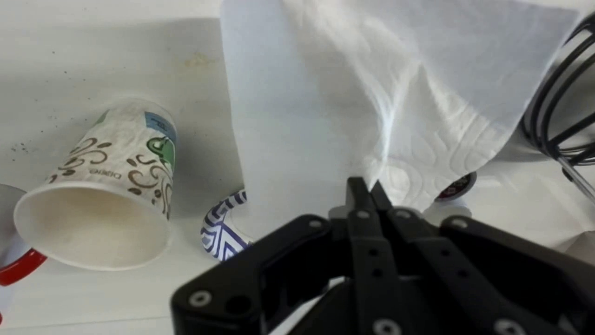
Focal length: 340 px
Give me the direct distance from the patterned dish @ (222, 232) to the paper cup @ (118, 162).
[1] 25.7 centimeters [2] 18.3 centimeters
[2] 18.3 centimeters

The paper cup: how wide?
[1] 8.5 centimeters [2] 5.8 centimeters
[1] 8.5 centimeters

which is nearer, the patterned dish or the paper cup
[1] the patterned dish [2] the paper cup
[2] the paper cup

